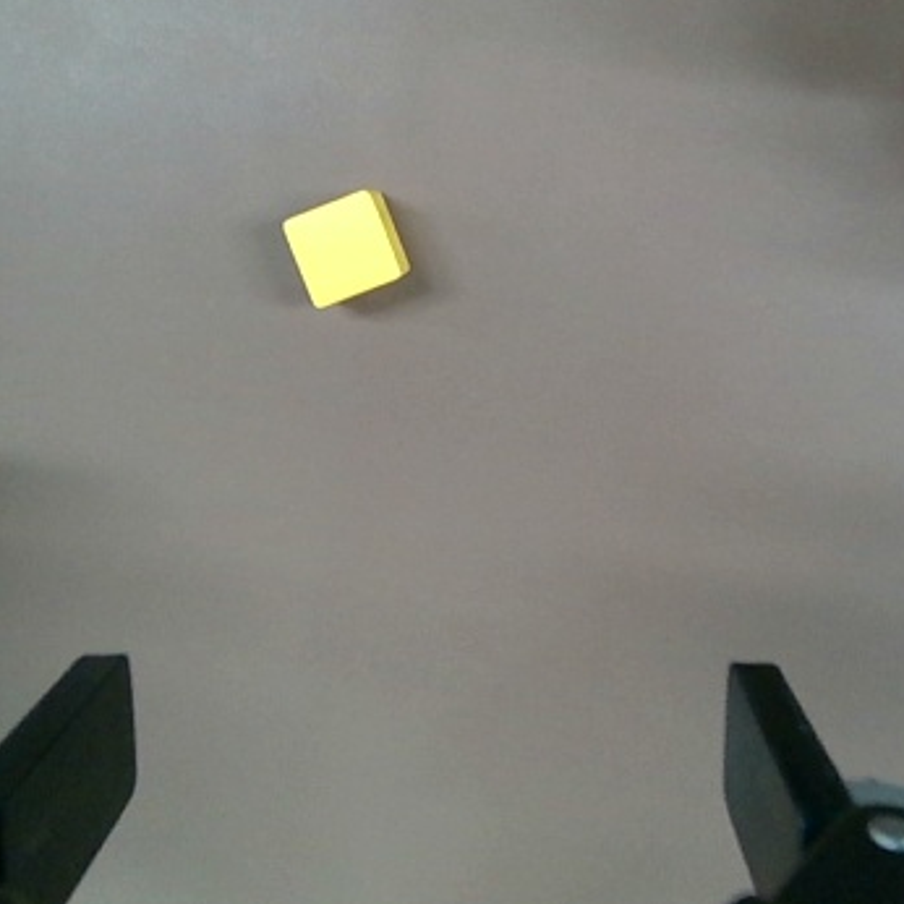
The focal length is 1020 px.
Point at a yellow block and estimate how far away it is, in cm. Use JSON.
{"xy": [346, 244], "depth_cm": 52.5}
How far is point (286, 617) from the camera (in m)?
0.60
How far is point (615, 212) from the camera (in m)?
0.57
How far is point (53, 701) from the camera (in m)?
0.14
